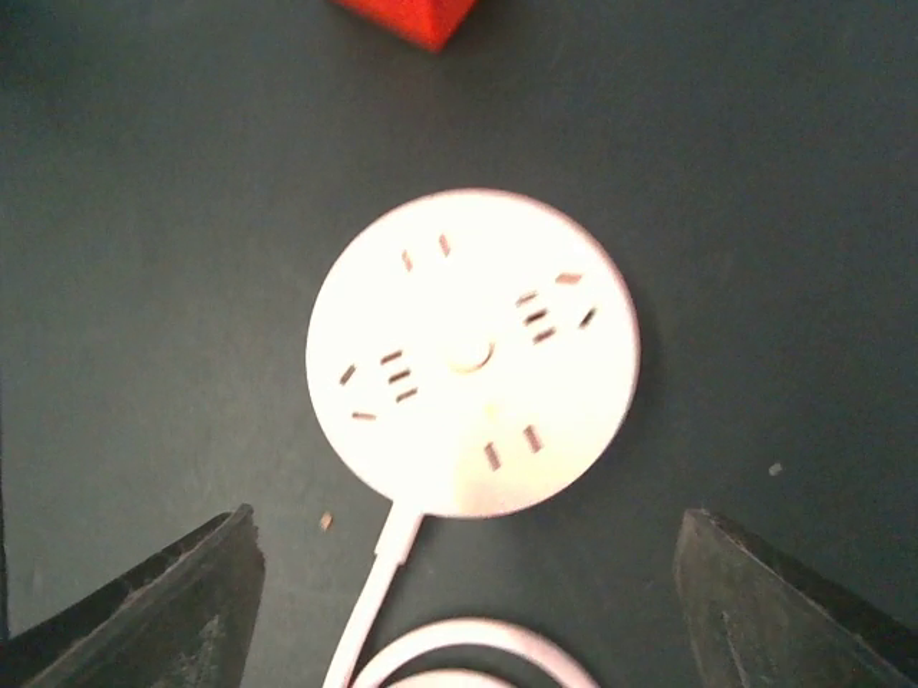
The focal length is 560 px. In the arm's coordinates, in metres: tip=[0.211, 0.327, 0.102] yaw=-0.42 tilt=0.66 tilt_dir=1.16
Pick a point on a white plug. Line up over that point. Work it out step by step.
White plug: at (474, 344)
Spot straight below the gripper: (471, 510)
Offset right in the picture: about 0.001 m
Offset up in the picture: about 0.049 m
Picture right, in the arm's axes = (cos(yaw), sin(yaw)) = (cos(-0.42), sin(-0.42)) = (0.913, -0.408)
Picture up, in the arm's axes = (-sin(yaw), cos(yaw)) = (0.408, 0.913)
Move = offset right * picture right + offset up * picture up = 0.001 * (0.913, -0.408) + 0.049 * (0.408, 0.913) = (0.021, 0.044) m
New position = tip + move = (0.211, 0.327) + (0.021, 0.044) = (0.232, 0.371) m
Distance to move = sqrt(0.021^2 + 0.044^2) = 0.049 m
Lined up to begin with (within 0.02 m)? 0.049 >= 0.02, so no
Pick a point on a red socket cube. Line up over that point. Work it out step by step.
Red socket cube: at (425, 22)
Spot straight below the gripper: (471, 510)
Offset right in the picture: about -0.016 m
Offset up in the picture: about 0.176 m
Picture right, in the arm's axes = (cos(yaw), sin(yaw)) = (cos(-0.42), sin(-0.42)) = (0.913, -0.408)
Picture up, in the arm's axes = (-sin(yaw), cos(yaw)) = (0.408, 0.913)
Move = offset right * picture right + offset up * picture up = -0.016 * (0.913, -0.408) + 0.176 * (0.408, 0.913) = (0.057, 0.167) m
New position = tip + move = (0.211, 0.327) + (0.057, 0.167) = (0.268, 0.494) m
Distance to move = sqrt(0.057^2 + 0.167^2) = 0.176 m
Lined up to begin with (within 0.02 m)? 0.176 >= 0.02, so no
